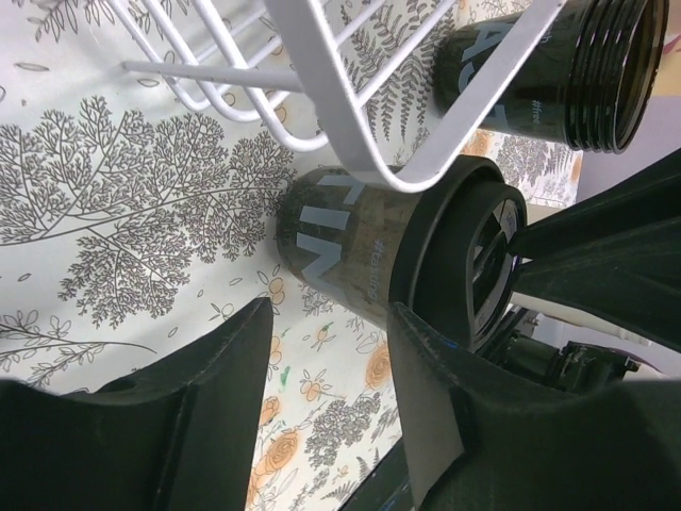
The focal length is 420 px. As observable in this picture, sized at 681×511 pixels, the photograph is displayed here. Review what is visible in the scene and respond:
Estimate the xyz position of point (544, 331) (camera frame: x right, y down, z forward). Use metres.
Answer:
(0.309, 0.105, 0.604)

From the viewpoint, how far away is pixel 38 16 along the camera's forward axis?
129 mm

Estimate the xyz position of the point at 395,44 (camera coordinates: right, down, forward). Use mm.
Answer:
(38, -131, 252)

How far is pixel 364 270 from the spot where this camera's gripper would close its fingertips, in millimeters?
25

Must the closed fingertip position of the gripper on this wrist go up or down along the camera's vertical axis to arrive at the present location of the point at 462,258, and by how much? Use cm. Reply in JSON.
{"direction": "up", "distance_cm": 1.8}

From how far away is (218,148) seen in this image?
0.607 ft

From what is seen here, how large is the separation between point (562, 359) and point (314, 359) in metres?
0.376

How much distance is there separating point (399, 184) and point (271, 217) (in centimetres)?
14.1

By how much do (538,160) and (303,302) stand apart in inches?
14.70

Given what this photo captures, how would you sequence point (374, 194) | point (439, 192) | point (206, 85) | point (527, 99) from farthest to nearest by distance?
point (527, 99) → point (374, 194) → point (439, 192) → point (206, 85)

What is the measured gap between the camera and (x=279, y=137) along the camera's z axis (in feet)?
0.350

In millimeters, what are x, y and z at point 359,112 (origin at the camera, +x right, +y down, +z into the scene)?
(5, -25, 71)

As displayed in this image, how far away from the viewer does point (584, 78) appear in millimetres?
210

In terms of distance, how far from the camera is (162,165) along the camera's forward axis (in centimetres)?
16.9

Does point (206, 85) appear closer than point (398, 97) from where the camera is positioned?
Yes

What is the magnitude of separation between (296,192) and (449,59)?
5.83 inches

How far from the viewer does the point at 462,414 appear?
65mm

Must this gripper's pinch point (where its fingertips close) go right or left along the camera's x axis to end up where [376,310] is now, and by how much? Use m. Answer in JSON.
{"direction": "right", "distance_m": 0.019}

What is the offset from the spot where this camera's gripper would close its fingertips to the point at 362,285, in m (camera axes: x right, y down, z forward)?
(0.013, -0.007, 0.020)

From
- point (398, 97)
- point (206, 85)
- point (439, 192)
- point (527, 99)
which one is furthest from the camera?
point (398, 97)

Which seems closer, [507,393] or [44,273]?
[507,393]

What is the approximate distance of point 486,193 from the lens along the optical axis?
152 mm

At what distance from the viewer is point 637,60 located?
0.257 m

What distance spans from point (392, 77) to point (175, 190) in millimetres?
156

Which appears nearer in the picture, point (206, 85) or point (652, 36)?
point (206, 85)

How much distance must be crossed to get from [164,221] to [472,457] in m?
0.154

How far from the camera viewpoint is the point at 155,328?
0.185 m
